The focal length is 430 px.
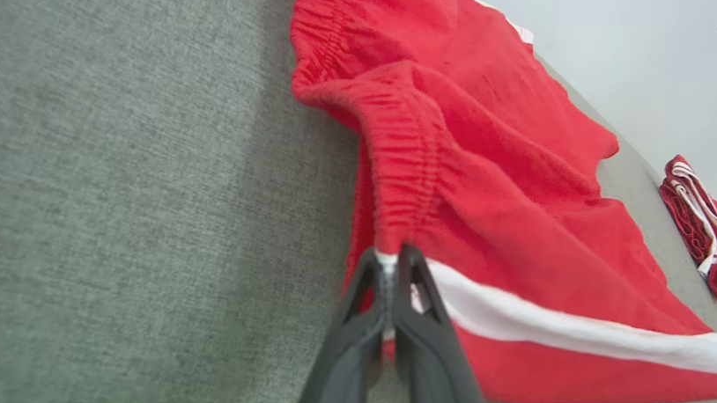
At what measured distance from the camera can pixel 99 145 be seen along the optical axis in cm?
11.4

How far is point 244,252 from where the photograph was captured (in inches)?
4.92

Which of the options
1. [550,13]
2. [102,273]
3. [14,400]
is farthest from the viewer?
[550,13]

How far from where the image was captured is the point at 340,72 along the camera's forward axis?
0.18 m

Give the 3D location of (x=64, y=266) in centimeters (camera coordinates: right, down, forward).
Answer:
(-6.6, 1.5, 9.7)

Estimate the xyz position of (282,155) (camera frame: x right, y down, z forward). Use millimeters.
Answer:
(-26, -15, 149)

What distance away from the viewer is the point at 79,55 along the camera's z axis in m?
0.12

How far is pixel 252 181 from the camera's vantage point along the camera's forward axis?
138 mm

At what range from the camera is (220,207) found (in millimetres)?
127

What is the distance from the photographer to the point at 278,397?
0.366 feet

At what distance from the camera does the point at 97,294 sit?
9.8 centimetres

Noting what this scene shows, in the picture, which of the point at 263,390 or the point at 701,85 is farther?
the point at 701,85

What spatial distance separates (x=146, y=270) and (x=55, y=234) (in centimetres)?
2.1

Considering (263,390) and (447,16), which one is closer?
(263,390)

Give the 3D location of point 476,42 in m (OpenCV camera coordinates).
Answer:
(0.064, -0.086, 0.237)

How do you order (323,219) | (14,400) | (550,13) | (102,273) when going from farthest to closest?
(550,13) > (323,219) > (102,273) > (14,400)

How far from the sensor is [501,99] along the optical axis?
23.1cm

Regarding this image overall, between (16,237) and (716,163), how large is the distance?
1.17 meters

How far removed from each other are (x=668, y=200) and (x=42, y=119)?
566 mm

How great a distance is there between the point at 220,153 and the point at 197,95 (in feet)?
0.07

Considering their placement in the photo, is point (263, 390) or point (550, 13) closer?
point (263, 390)
